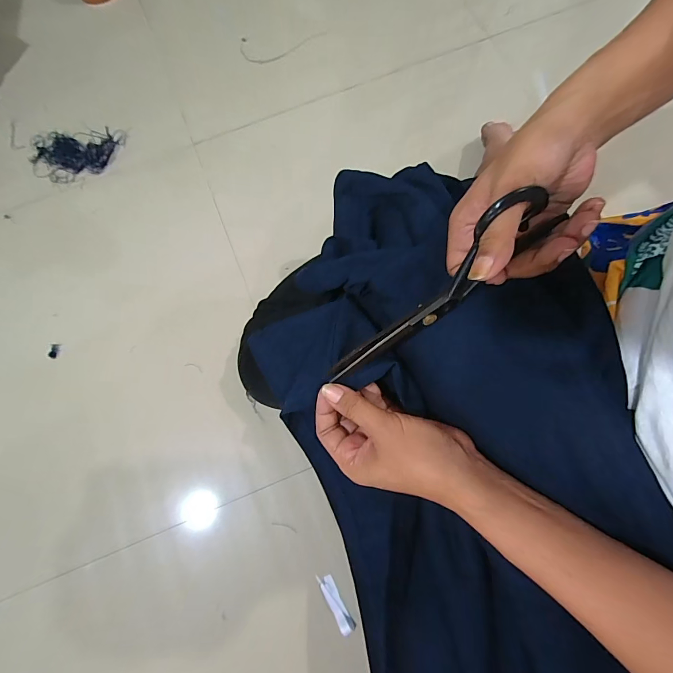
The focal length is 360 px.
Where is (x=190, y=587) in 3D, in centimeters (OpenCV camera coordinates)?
(-19.5, 33.5, 47.5)

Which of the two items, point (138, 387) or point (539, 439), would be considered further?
point (138, 387)

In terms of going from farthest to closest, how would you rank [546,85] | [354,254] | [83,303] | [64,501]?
1. [546,85]
2. [83,303]
3. [64,501]
4. [354,254]

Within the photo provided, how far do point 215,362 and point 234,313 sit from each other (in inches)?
3.27

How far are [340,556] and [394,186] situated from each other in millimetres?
475

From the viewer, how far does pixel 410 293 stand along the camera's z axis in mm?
347

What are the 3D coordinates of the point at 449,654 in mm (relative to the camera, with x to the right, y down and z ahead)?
(110, 308, 346)

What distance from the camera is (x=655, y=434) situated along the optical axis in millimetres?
265

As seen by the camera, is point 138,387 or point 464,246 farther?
point 138,387

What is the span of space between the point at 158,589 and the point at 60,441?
256mm

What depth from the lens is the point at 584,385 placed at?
0.277 metres

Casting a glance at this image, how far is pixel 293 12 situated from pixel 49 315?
3.501 feet

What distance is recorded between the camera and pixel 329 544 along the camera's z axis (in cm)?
49.2

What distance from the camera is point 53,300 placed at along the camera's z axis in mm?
579

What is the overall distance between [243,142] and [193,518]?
24.70 inches

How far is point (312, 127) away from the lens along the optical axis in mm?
663

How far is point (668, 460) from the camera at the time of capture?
0.854 ft

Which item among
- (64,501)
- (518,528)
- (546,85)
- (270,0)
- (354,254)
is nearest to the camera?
(518,528)

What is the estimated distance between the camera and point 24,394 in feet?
1.796

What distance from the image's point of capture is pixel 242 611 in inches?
18.66

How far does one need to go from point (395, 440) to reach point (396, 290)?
14.6 cm

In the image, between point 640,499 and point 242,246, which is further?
point 242,246

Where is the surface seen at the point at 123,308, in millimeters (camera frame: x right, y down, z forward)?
(-336, -45, 563)
